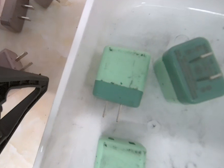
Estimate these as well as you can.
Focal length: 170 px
### How far away does the white plastic tub at [60, 94] sit from the point where this was shot?
0.121 m

### At what distance from the camera does pixel [104, 65] appear?
0.163 m

### Looking at this photo, would you say pixel [20, 27] is nearer to the camera than pixel [162, 65]?
No

### Relative to the camera, is pixel [24, 135] farther off than pixel [176, 85]?
Yes

### Please tell me whether pixel [203, 94] or pixel [134, 45] is farther from the camera.
Pixel [134, 45]

